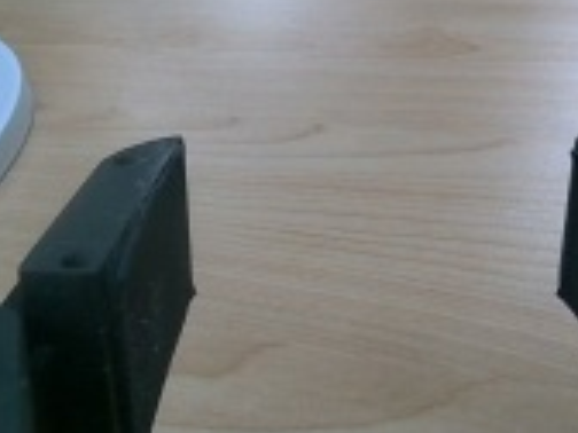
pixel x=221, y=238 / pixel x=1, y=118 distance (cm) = 11
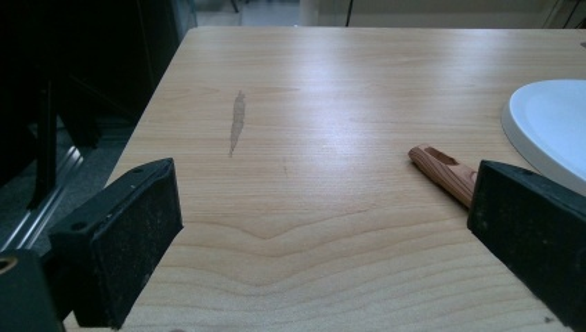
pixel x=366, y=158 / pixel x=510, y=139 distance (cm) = 12
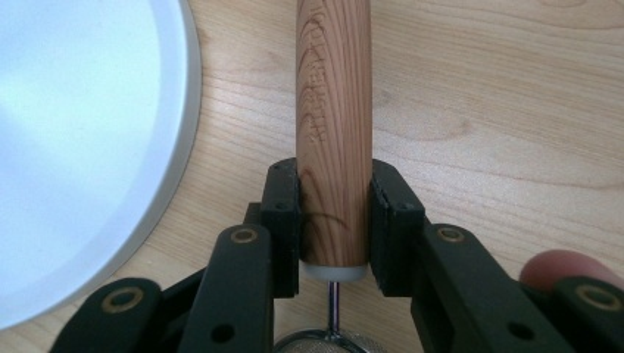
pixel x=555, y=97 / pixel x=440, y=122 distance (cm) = 5
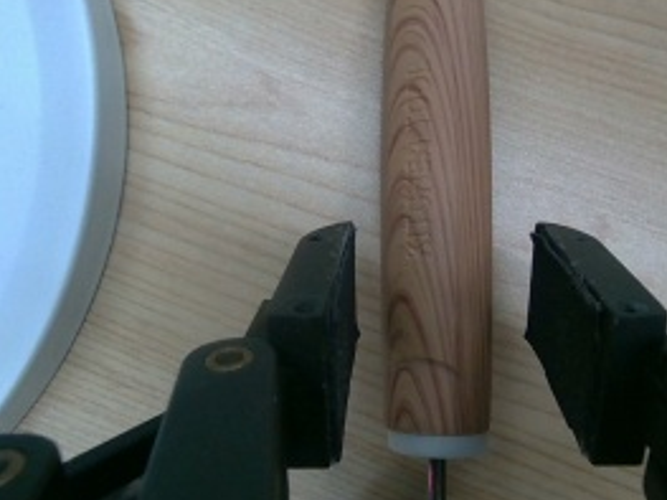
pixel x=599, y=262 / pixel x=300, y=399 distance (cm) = 5
